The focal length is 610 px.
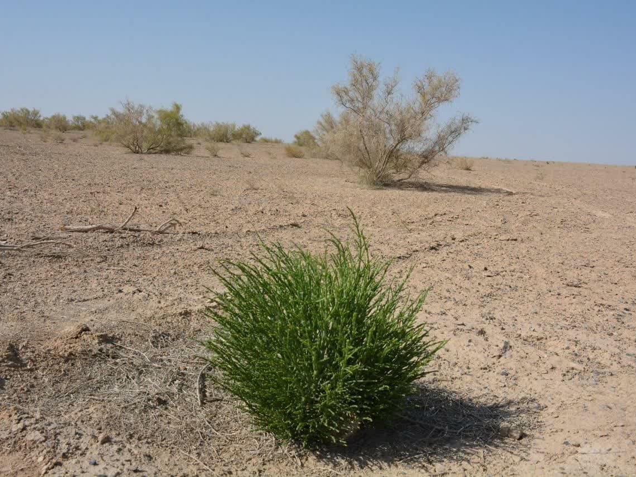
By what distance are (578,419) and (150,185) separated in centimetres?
1138

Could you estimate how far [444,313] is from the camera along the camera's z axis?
5.91 m

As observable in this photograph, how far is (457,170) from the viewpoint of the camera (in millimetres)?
28134

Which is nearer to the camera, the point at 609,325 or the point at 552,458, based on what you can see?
the point at 552,458

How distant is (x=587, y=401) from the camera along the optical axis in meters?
4.25

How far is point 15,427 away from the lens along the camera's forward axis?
11.3 ft

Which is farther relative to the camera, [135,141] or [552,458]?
[135,141]

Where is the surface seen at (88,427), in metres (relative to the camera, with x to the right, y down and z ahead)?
(-1.34, 1.10, 3.56)

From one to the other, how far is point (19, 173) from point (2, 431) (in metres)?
11.2

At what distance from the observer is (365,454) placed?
143 inches

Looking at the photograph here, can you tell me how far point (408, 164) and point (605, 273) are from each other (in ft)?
35.4

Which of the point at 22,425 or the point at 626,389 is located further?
the point at 626,389

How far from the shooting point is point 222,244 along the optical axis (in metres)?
8.30

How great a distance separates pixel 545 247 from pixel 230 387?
702 cm

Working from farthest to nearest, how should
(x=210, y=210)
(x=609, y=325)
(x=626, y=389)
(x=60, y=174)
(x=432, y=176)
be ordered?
(x=432, y=176) > (x=60, y=174) > (x=210, y=210) > (x=609, y=325) > (x=626, y=389)

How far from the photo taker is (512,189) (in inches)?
751

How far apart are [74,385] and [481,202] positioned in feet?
41.0

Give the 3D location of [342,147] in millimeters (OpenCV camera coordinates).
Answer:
(699, -2647, 17730)

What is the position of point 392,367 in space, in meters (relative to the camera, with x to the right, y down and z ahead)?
(0.44, 0.76, 3.57)

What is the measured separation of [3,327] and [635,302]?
614 centimetres

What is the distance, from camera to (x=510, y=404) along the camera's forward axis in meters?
4.29

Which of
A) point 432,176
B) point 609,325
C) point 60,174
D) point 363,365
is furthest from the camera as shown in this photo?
point 432,176

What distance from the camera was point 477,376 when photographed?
4743mm
